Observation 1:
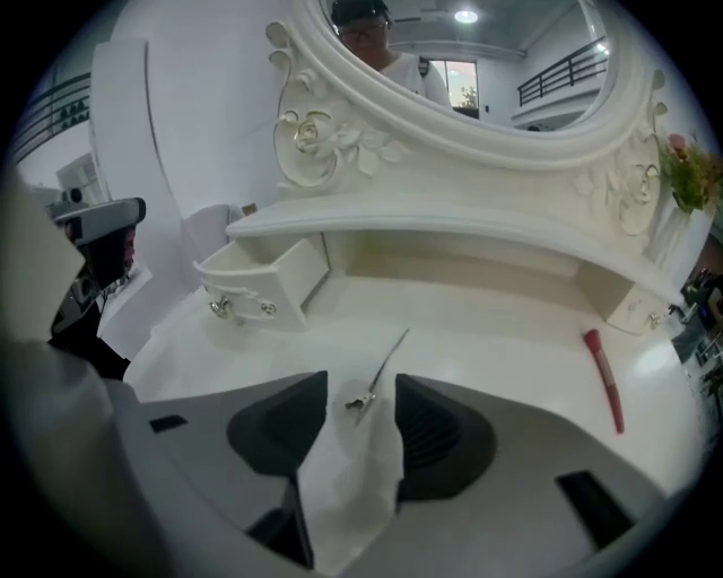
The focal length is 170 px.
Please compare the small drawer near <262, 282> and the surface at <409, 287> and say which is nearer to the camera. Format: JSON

{"value": "small drawer near <262, 282>"}

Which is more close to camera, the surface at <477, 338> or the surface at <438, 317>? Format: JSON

{"value": "surface at <477, 338>"}

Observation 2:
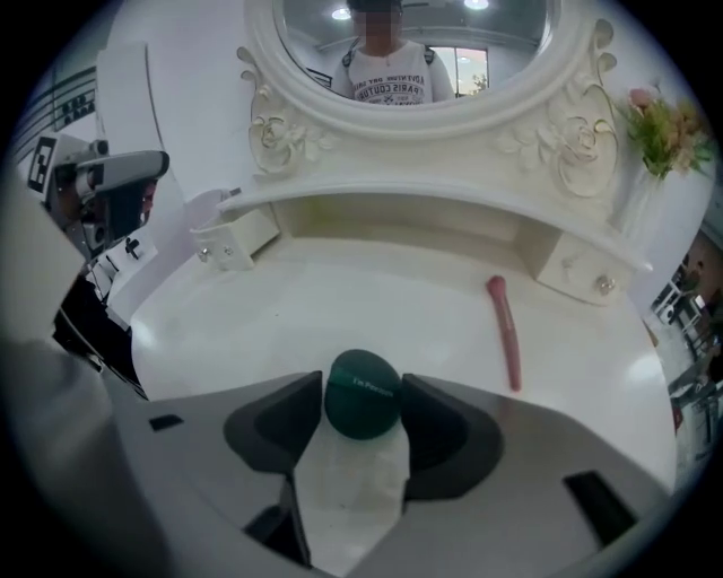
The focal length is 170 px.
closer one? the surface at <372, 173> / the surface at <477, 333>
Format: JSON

{"value": "surface at <477, 333>"}

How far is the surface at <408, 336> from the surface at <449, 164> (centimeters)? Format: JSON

{"value_cm": 25.1}

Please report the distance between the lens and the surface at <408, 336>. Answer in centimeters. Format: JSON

{"value_cm": 13.8}

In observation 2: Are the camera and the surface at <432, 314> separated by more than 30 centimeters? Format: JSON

{"value": false}

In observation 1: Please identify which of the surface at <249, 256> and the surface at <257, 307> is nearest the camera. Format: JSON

{"value": "surface at <257, 307>"}

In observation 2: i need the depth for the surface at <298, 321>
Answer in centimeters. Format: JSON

{"value_cm": 15.9}

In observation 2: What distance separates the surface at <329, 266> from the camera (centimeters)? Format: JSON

{"value_cm": 21.7}

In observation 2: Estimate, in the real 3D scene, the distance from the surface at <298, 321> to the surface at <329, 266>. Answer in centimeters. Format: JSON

{"value_cm": 8.6}

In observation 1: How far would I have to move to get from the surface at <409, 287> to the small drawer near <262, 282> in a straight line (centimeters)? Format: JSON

{"value_cm": 15.7}

